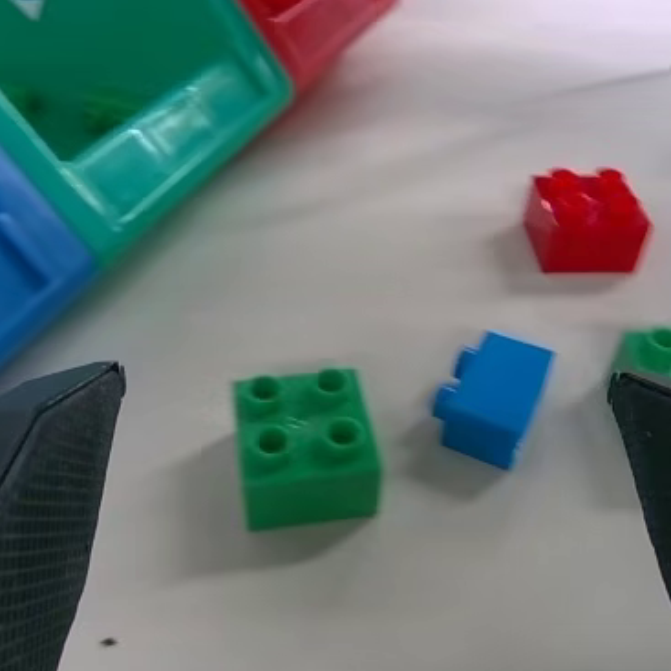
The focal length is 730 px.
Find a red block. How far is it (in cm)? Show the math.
Pixel: (587, 225)
Opposite edges: (523, 221), (648, 221)
Apparent span = 648 - 523 = 125 px
Physical span: about 4.0 cm
Depth = focal length * physical span / apparent span = 730 * 4.0 / 125 = 23.4 cm
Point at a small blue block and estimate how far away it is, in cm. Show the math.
Pixel: (487, 408)
Opposite edges: (456, 383), (533, 412)
Apparent span = sqrt((533 - 456)^2 + (412 - 383)^2) = 82 px
Physical span: about 2.0 cm
Depth = focal length * physical span / apparent span = 730 * 2.0 / 82 = 17.8 cm
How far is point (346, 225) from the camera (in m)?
0.255
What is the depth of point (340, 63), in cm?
35.4
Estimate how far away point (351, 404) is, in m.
0.175
